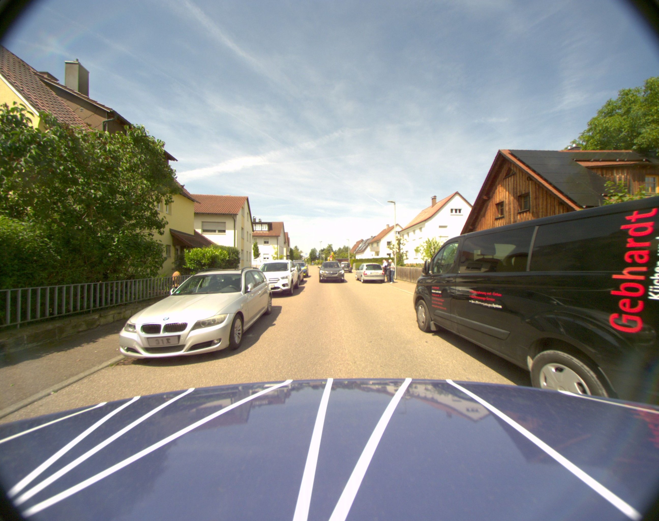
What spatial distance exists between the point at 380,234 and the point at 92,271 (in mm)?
58135

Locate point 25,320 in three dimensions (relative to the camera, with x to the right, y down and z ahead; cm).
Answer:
(-604, 114, 458)

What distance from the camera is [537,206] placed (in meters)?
14.8

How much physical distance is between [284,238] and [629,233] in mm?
50940

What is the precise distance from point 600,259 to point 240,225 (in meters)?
28.1

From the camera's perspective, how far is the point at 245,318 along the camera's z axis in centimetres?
471

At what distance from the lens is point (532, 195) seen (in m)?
15.1

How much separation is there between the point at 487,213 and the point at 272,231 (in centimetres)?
3430

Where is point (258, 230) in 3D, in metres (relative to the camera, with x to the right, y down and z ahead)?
(-13.63, -6.05, 43.58)

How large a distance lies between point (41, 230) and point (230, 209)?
21.3 metres

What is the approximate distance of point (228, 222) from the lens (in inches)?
973

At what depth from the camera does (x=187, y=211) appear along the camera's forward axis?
674 inches

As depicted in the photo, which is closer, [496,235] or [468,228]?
[496,235]

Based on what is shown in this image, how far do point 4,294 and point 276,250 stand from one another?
39.6 m

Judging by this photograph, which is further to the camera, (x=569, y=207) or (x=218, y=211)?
(x=218, y=211)

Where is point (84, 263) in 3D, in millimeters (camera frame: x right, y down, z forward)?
(-5688, 8, 5350)

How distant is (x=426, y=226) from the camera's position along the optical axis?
31.0 m

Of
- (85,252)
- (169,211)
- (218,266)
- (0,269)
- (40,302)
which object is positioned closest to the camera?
(0,269)

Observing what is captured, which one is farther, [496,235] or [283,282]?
[496,235]

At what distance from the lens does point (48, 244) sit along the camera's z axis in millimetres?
4824

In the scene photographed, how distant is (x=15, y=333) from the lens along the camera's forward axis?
3.94 metres

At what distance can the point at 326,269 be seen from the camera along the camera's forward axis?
16906mm

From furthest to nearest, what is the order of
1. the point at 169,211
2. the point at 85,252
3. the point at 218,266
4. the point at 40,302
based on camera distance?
the point at 169,211 > the point at 218,266 > the point at 85,252 > the point at 40,302
